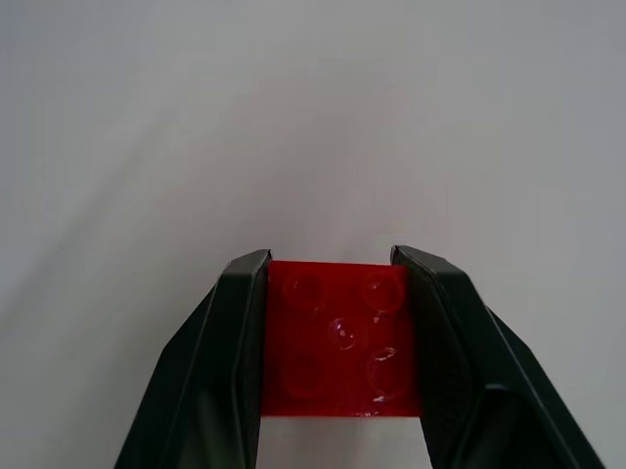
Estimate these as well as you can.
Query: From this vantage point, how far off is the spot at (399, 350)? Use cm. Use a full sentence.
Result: In this image, the depth of the spot at (399, 350) is roughly 7.7 centimeters.
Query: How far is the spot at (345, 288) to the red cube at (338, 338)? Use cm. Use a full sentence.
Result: A string stretched from the spot at (345, 288) to the red cube at (338, 338) would measure 1.0 centimeters.
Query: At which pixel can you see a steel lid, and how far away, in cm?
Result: The camera can't see the steel lid from here.
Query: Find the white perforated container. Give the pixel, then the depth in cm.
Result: I can't spot any white perforated container.
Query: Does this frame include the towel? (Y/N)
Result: N
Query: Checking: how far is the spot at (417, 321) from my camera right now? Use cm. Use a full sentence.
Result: Along the camera's viewing axis, the spot at (417, 321) is 7.6 centimeters out.
